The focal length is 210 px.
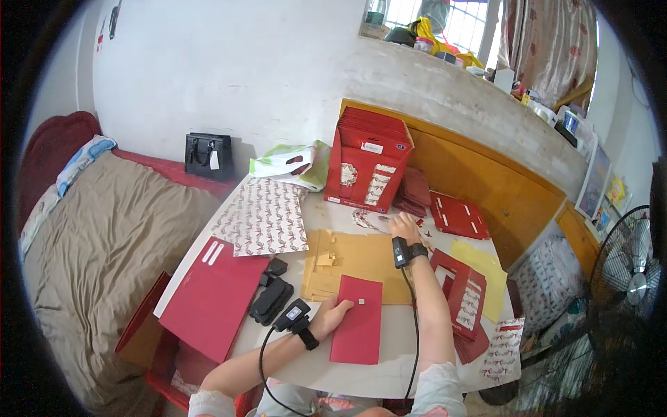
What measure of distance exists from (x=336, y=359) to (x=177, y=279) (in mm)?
379

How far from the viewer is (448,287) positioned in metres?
0.464

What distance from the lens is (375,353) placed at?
315mm

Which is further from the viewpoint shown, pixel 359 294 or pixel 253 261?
pixel 253 261

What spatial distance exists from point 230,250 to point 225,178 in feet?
1.819

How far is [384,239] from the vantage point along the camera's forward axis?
1.892ft

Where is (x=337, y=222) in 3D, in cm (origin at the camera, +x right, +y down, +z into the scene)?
(-1.1, 3.3, 59.3)

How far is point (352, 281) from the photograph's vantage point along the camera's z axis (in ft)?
1.348

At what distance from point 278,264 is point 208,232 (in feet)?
0.693

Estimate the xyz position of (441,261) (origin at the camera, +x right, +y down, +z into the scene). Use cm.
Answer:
(27.9, 14.1, 53.7)

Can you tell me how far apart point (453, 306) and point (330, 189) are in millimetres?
455

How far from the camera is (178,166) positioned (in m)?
0.812

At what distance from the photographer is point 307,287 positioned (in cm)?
43.2

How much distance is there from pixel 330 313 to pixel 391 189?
383 millimetres

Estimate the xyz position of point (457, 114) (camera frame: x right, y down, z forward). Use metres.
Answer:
(0.409, -0.340, 0.619)

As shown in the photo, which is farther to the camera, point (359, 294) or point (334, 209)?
point (334, 209)

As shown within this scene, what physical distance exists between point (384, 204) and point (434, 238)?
0.190 meters

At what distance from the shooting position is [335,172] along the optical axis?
1.852ft

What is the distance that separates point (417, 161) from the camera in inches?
31.24

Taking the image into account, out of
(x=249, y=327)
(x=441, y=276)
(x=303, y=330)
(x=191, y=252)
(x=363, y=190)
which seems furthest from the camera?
(x=363, y=190)

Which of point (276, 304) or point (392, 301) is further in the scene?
point (392, 301)

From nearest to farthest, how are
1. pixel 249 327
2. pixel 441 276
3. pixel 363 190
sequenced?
pixel 249 327 → pixel 441 276 → pixel 363 190

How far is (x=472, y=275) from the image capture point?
50.2 centimetres
